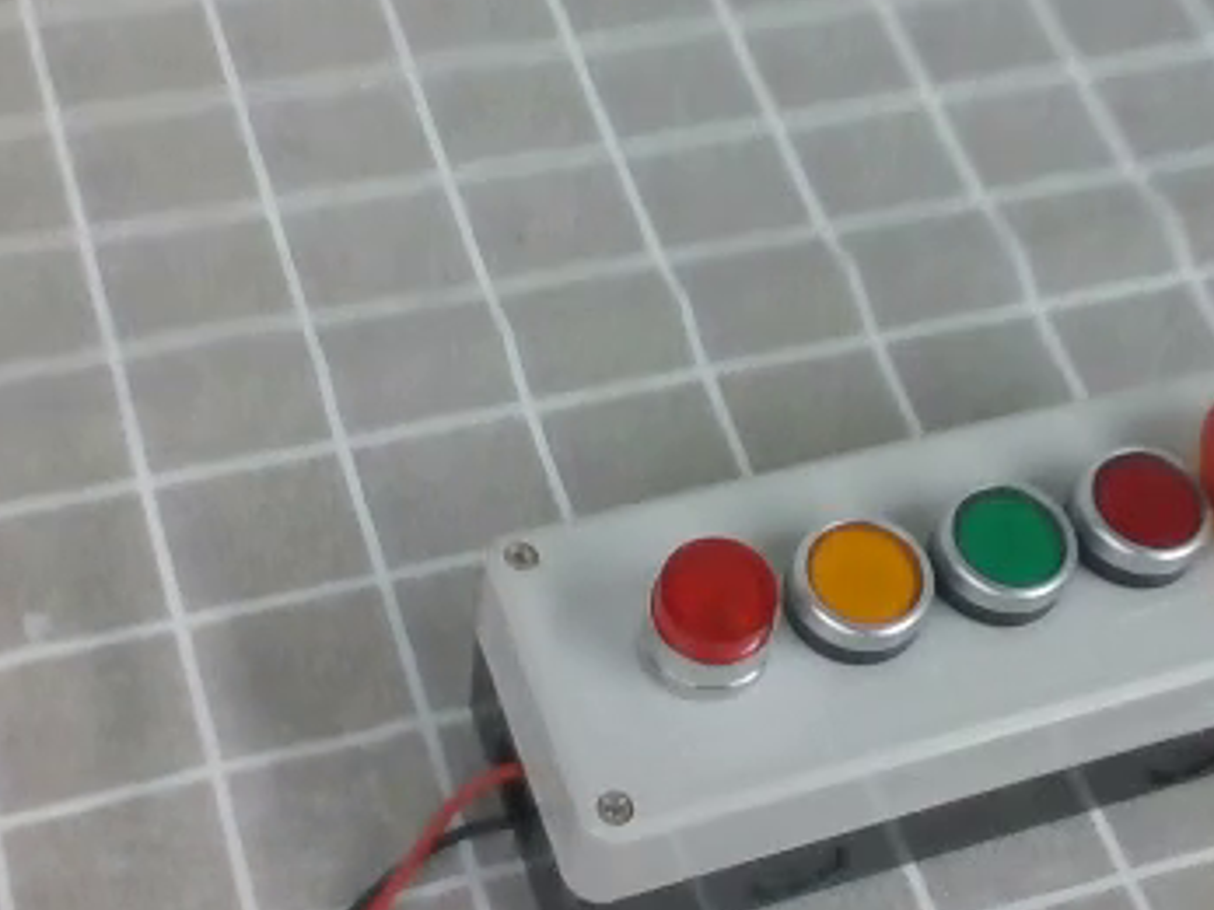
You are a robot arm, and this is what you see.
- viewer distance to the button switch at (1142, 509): 442 mm
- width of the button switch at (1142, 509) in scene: 29 mm
